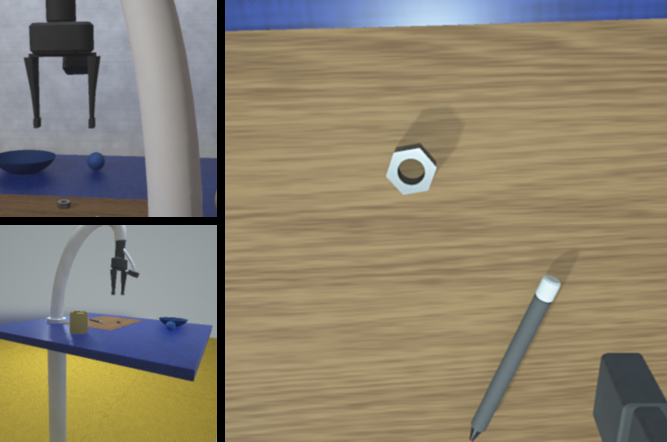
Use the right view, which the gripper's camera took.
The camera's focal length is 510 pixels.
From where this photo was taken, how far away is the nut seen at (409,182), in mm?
226 millimetres
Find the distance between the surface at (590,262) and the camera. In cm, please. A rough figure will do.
25 centimetres
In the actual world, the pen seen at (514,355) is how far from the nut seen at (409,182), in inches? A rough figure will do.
4 inches
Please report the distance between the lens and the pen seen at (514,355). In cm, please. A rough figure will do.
26 centimetres
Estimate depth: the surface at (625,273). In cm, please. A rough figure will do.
25 centimetres
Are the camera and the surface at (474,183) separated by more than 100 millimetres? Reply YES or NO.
YES
